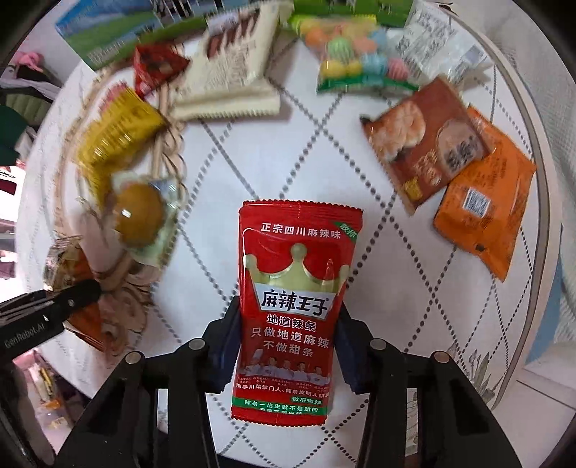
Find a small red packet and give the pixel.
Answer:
[155,68]

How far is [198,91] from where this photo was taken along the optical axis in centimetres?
12.3

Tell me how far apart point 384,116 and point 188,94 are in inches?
5.29

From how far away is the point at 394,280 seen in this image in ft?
0.363

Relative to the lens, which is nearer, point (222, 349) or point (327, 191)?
point (222, 349)

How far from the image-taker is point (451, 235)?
10.6 centimetres

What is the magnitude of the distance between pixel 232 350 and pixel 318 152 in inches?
4.04

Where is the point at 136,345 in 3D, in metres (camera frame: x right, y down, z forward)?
(-0.118, 0.080, 0.132)

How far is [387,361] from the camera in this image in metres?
0.059

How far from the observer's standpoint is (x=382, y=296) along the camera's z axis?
0.112 metres

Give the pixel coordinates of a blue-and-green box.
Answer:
(107, 32)

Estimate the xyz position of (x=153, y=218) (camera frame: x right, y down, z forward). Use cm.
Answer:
(-8.5, -1.6, 12.4)

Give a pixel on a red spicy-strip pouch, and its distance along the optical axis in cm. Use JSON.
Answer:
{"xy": [295, 298], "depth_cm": 8.5}

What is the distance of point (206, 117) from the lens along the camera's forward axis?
4.85 inches

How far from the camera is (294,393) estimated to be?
7.7 cm

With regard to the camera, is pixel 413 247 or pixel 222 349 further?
pixel 413 247

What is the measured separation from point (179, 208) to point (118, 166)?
0.267ft

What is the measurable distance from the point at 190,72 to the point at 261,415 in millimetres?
224

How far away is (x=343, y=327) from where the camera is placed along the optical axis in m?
0.082

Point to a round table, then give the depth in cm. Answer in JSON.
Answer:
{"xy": [273, 151], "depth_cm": 11.5}

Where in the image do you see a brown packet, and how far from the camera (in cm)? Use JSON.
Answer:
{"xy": [425, 140], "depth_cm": 10.2}

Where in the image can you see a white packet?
(439, 47)
